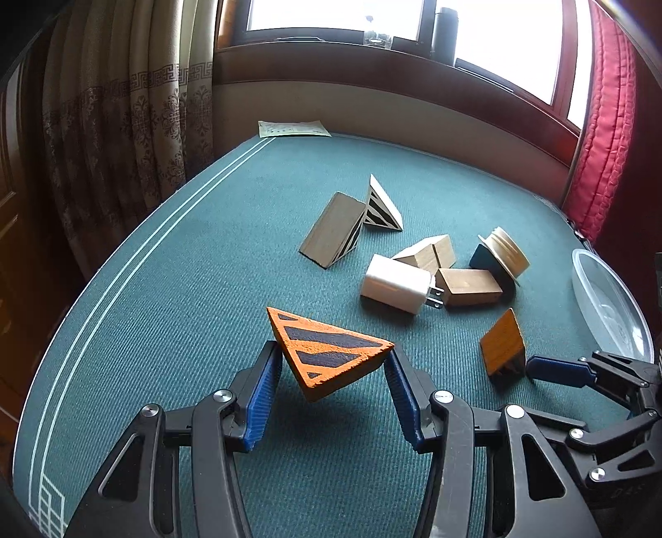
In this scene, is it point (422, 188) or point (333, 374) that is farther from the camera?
point (422, 188)

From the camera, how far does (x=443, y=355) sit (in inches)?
5.87

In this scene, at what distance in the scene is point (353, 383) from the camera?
0.131 m

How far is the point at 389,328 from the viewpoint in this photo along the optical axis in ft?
0.529

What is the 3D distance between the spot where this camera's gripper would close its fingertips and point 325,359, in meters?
0.034

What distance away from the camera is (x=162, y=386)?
0.110m

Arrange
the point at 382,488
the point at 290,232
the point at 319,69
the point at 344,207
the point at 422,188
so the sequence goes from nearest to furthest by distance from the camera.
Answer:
the point at 382,488, the point at 344,207, the point at 290,232, the point at 422,188, the point at 319,69

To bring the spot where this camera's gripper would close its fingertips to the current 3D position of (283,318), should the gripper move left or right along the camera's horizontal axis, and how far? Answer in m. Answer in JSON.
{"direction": "left", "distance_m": 0.020}

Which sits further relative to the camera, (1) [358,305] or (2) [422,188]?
(2) [422,188]

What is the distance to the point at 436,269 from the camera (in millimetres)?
201

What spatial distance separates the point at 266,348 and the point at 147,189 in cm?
70.3

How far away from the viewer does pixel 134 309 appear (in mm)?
140

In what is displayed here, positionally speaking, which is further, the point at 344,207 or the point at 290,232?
the point at 290,232

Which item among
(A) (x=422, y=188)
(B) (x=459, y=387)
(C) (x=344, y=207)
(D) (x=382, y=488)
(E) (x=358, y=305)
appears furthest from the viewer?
(A) (x=422, y=188)

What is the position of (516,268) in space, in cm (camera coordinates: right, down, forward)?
(16.5, -1.1, 18.3)

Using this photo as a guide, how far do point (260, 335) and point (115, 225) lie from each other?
0.788 meters

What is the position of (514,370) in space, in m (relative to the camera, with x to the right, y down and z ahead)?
(0.128, 0.062, 0.136)

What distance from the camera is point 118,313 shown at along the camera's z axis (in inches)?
5.29

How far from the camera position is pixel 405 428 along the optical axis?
0.077m

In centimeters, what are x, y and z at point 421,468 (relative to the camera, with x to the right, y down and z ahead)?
(4.6, 9.6, 9.8)

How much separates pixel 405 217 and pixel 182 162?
58.8 cm

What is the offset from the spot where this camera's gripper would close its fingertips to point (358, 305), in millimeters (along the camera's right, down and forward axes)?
(19, -18, 41)

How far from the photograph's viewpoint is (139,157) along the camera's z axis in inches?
18.48

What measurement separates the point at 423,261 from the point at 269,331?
126mm

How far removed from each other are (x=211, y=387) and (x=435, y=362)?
0.437ft

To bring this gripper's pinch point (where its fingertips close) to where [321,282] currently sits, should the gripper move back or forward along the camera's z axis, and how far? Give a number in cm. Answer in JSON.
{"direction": "forward", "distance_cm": 5.1}

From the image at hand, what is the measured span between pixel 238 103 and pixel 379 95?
1.184ft
